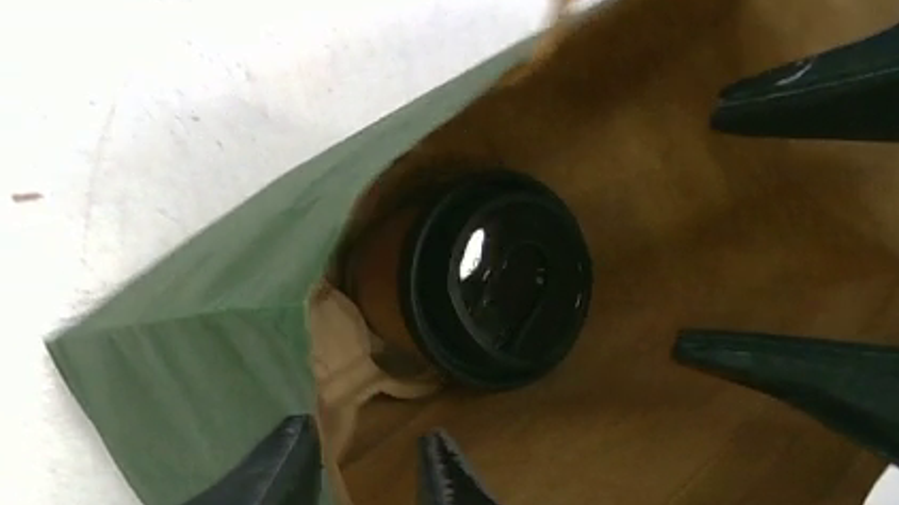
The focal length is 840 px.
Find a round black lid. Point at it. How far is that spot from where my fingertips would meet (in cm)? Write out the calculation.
Where the fingertips would meet: pixel (363, 440), depth: about 14.9 cm
Round black lid: pixel (499, 278), depth: about 32.5 cm
Forward = object depth - fingertip depth = 32.5 - 14.9 = 17.6 cm
Right of the fingertips: about 4.7 cm
Down from the fingertips: about -4.3 cm
Straight-line distance = sqrt(forward^2 + right^2 + down^2) = sqrt(17.6^2 + 4.7^2 + (-4.3)^2) = 18.7 cm
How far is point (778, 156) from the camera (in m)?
0.274
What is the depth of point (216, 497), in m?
0.105
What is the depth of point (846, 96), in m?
0.188
